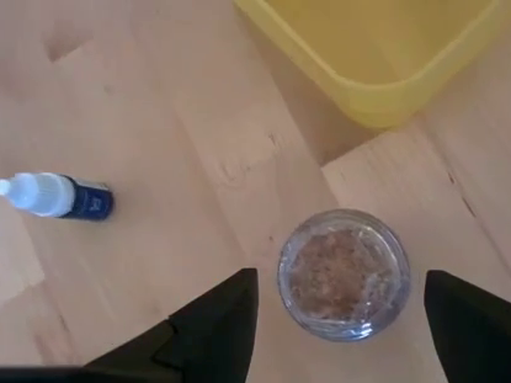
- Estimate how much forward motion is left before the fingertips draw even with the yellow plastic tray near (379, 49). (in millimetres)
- 90 mm
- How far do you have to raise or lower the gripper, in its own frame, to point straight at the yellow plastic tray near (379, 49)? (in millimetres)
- 64 mm up
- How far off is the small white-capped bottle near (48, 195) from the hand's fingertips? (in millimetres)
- 124 mm
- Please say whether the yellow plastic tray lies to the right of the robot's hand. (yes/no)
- Yes
